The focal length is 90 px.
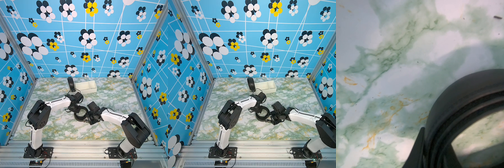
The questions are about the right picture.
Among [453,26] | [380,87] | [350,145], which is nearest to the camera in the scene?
[453,26]

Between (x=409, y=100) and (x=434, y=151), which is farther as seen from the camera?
(x=409, y=100)

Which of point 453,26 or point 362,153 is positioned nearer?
point 453,26

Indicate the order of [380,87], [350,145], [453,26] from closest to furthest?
[453,26], [380,87], [350,145]

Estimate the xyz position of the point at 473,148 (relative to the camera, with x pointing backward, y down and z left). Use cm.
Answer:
(-10.2, 6.7, -6.0)

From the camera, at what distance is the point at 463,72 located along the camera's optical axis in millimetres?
79

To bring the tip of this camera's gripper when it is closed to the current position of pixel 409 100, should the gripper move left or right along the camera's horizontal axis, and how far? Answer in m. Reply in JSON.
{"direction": "left", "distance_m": 0.021}

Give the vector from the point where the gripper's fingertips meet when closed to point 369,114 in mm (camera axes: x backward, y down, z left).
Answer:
(-7, -17, 62)

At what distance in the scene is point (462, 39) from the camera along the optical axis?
71mm

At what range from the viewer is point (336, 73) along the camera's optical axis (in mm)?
94

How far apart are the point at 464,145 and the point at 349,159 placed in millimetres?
135

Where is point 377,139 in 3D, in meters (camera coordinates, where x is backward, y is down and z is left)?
(-0.112, 0.057, 0.045)

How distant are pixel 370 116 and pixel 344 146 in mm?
51

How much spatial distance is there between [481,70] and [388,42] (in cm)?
8.2

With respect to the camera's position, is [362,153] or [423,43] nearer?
[423,43]

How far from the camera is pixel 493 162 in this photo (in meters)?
0.105

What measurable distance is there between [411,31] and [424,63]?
26 millimetres

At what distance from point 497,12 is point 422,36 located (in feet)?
0.195

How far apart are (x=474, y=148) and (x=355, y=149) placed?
135mm

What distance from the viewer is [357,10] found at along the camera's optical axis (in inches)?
2.97

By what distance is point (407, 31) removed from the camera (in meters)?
0.075

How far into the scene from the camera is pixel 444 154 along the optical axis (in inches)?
2.48

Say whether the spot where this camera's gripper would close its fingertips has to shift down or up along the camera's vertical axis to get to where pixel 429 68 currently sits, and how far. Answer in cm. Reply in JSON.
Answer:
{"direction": "up", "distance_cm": 5.9}

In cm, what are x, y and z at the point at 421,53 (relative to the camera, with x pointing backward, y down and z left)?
(-7.9, -2.5, -0.2)

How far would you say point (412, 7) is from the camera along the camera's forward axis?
7.0 cm

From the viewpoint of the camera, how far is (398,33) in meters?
0.077

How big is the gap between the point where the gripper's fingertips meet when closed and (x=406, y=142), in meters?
0.032
